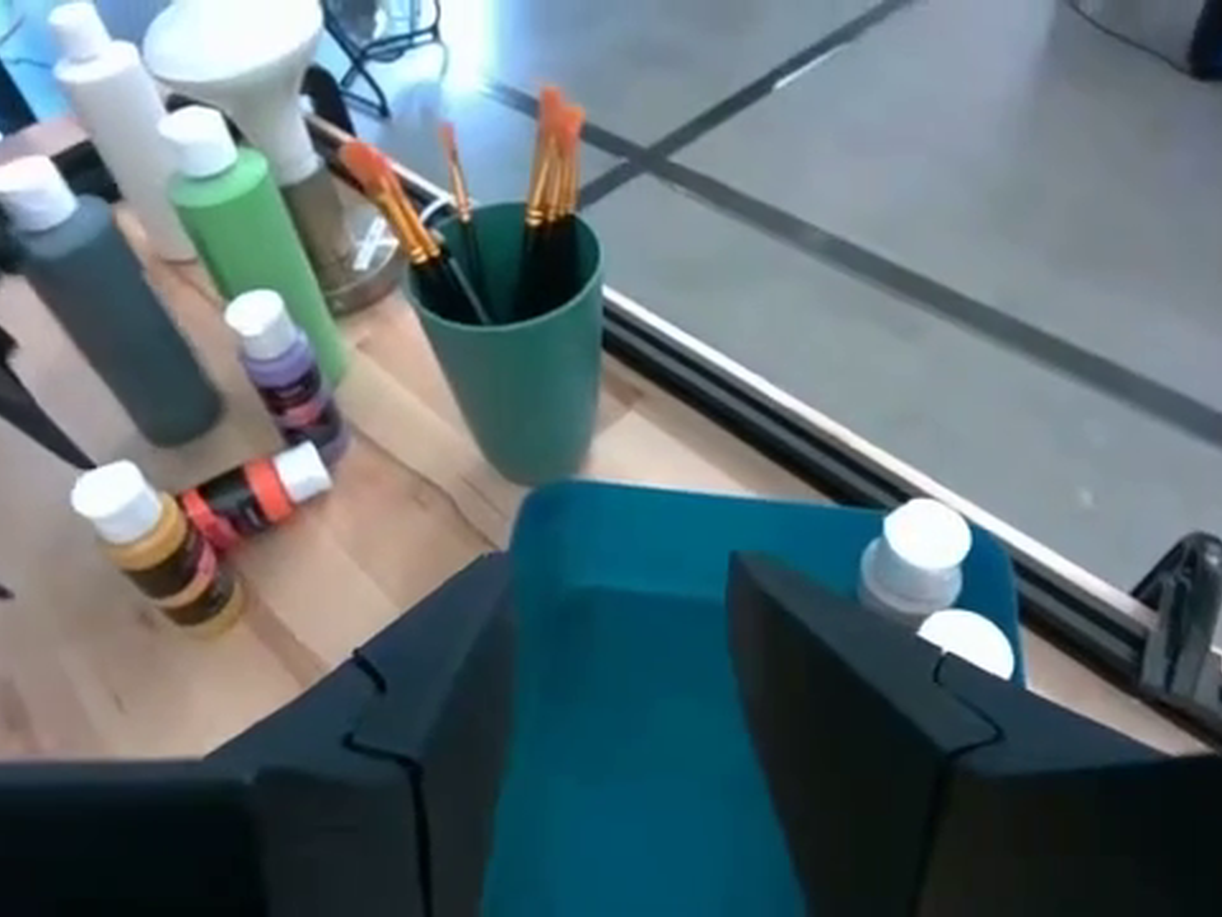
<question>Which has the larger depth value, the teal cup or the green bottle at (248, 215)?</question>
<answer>The green bottle</answer>
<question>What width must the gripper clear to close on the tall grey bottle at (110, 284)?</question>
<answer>4.6 centimetres</answer>
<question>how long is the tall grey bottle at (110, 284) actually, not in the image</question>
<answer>16.3 centimetres</answer>
